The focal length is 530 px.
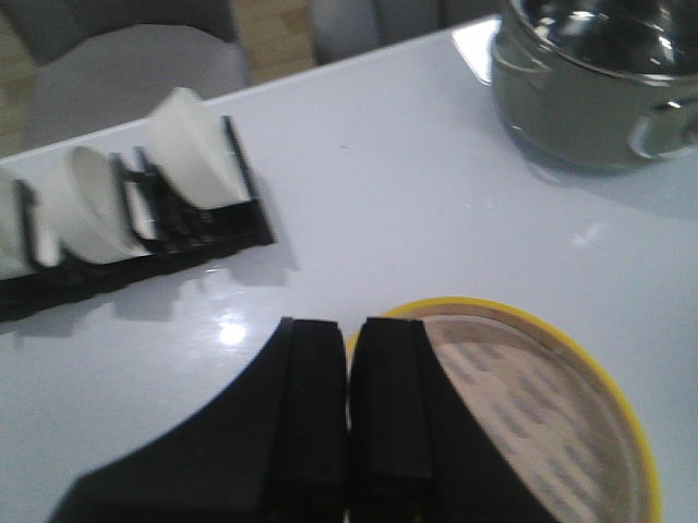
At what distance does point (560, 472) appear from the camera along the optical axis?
393 millimetres

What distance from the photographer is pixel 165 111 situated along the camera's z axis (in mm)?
478

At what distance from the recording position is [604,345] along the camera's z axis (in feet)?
1.65

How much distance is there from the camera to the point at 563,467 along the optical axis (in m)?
0.39

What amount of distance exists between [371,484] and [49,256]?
0.54 metres

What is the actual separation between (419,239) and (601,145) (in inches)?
8.13

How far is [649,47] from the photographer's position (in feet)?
1.78

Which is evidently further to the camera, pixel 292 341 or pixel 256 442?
pixel 292 341

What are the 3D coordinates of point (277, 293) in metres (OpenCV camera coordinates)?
(-0.074, 0.058, 0.546)

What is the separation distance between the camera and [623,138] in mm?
532

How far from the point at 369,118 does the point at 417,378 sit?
59.8 cm

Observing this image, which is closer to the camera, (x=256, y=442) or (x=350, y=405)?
(x=256, y=442)

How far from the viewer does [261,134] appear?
25.92 inches

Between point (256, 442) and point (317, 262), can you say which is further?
point (317, 262)

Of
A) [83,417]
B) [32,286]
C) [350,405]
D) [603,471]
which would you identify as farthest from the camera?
[32,286]

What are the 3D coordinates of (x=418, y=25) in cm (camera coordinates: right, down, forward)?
(11.0, -34.1, 86.6)

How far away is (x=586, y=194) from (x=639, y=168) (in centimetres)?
7.5

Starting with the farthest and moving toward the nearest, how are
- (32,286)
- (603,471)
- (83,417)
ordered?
(32,286) → (83,417) → (603,471)

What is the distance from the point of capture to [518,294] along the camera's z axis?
535 millimetres

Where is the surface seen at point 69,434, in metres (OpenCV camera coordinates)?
(-0.251, 0.176, 0.482)

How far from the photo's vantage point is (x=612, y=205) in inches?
23.04

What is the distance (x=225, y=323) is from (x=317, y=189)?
0.18 meters

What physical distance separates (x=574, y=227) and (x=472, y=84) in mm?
233
